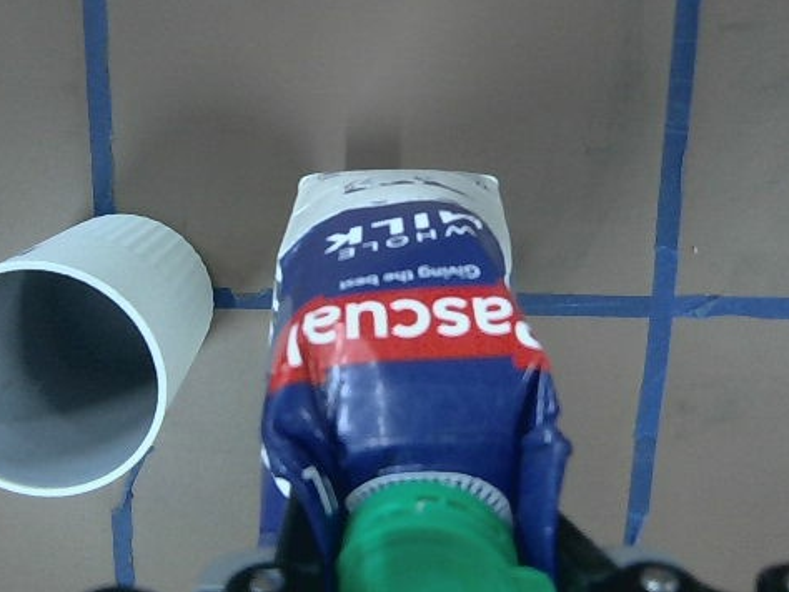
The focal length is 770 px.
whats the distance gripper tips -> the green cap
Reply in plain English.
Approximately 3.6 cm.
